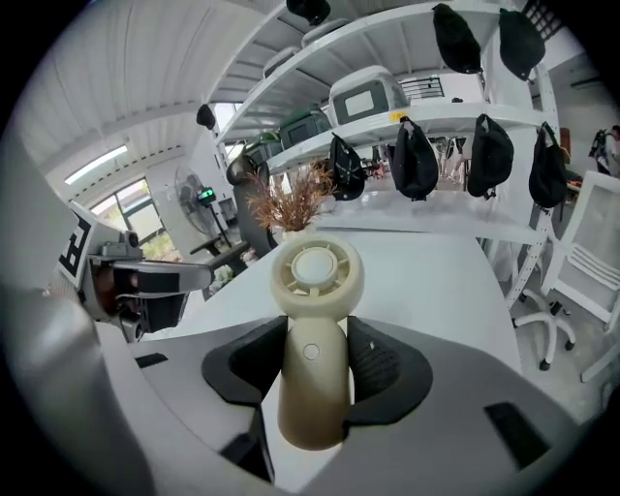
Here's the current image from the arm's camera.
Please report the distance between the lens and the surface at (272,212).
Options: 17.9 centimetres | 37.8 centimetres | 8.5 centimetres | 4.0 centimetres
37.8 centimetres
Next: the surface at (418,244) or the surface at (363,300), which is closer to the camera?
Options: the surface at (363,300) | the surface at (418,244)
the surface at (363,300)
How much further from the lens than the surface at (347,367) is the surface at (372,119)?
Options: 32.2 centimetres | 66.9 centimetres | 7.4 centimetres | 15.5 centimetres
32.2 centimetres
Find the distance between the surface at (201,224) and the camera.
Options: 1240.9 centimetres | 135.4 centimetres | 283.4 centimetres | 593.0 centimetres
283.4 centimetres
